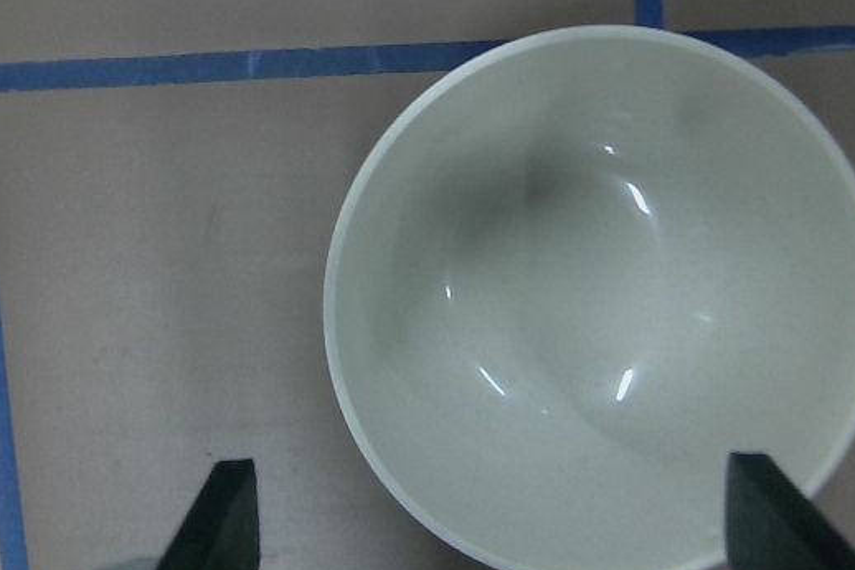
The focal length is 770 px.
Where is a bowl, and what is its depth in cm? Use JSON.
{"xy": [604, 281], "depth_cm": 27.0}
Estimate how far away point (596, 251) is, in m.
0.267
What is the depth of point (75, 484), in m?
0.275
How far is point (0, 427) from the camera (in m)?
0.273
